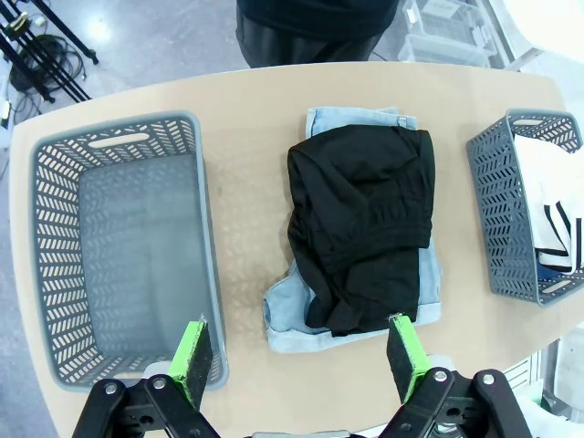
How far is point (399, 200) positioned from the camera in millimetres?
433

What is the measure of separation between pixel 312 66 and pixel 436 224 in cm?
32.5

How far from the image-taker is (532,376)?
0.65 m

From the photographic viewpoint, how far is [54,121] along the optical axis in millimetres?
434

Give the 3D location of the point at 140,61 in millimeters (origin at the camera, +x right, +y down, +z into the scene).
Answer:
(-722, -760, 1340)

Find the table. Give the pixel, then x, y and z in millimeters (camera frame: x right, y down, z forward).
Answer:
(247, 229), at (-60, 13, 458)

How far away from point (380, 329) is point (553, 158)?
0.38 m

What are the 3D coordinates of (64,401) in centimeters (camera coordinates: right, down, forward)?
(-37.3, 30.0, 39.0)

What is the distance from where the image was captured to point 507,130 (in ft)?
1.29

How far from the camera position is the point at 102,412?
0.07m

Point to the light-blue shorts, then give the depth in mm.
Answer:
(292, 333), 404 mm

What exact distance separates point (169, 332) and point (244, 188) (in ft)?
0.76

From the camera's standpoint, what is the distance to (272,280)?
45.4cm

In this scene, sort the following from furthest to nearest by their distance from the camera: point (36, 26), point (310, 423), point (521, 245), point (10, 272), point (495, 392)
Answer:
point (36, 26) → point (10, 272) → point (310, 423) → point (521, 245) → point (495, 392)

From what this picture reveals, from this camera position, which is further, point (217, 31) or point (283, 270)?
point (217, 31)

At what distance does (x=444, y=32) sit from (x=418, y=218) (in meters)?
1.79

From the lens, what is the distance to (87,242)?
422 millimetres

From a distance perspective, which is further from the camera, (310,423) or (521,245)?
(310,423)

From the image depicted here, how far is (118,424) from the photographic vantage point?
0.08m
